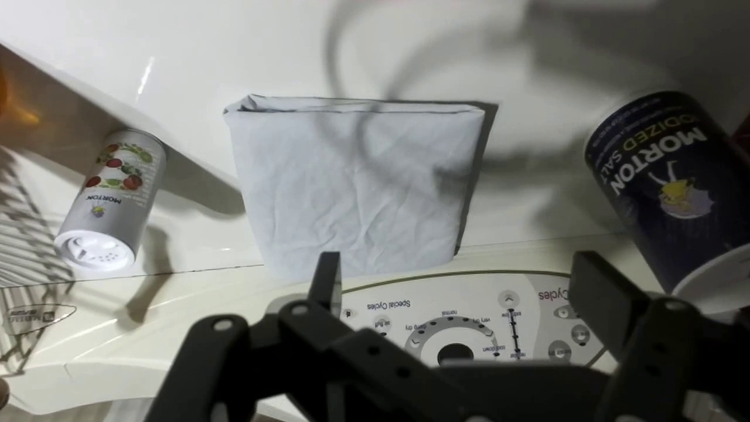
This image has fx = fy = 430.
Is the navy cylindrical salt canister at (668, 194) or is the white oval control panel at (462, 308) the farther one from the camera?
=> The white oval control panel.
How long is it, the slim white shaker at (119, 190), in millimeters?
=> Roughly 98 mm at its longest.
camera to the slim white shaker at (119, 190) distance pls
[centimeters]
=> 25.6 cm from the camera.
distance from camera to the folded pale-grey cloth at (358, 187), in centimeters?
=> 31.6 cm or so.
